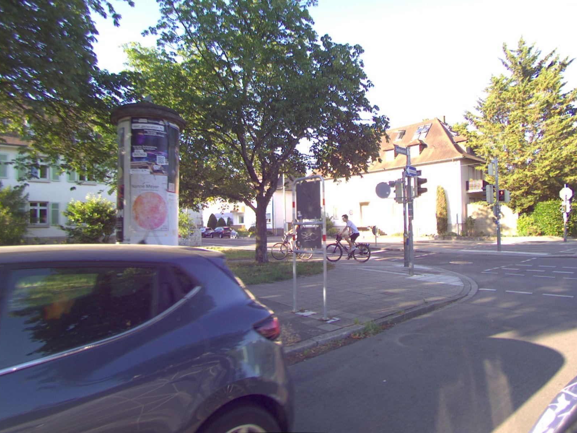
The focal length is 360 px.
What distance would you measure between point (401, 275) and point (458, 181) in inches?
1095

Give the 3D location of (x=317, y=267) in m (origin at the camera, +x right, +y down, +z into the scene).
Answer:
(0.92, 1.56, 11.32)

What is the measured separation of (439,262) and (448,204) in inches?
908

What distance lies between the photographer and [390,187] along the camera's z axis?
12.9m

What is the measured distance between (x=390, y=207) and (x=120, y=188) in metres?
35.5

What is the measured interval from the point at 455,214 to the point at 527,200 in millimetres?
6102

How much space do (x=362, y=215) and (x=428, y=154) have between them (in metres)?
10.2

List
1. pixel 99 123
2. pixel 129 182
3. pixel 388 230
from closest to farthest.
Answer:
pixel 129 182
pixel 99 123
pixel 388 230

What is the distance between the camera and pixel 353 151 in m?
13.1

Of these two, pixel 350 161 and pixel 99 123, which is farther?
pixel 350 161

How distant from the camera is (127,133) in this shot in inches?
305

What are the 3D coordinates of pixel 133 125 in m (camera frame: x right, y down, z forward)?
(-3.36, -1.89, 7.70)

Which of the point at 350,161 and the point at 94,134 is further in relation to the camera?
the point at 350,161

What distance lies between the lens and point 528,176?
93.7ft

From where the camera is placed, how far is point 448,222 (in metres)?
34.4

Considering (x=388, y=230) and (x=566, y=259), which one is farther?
(x=388, y=230)

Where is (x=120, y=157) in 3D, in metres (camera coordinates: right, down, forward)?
(-3.67, -1.24, 7.79)

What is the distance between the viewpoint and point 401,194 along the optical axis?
13.1 m

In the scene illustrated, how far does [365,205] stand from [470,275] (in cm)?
3266

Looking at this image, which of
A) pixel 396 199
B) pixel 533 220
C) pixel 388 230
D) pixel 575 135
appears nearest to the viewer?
pixel 396 199

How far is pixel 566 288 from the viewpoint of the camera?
778 centimetres

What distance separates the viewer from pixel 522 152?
29.3m

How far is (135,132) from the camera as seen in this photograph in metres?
7.67
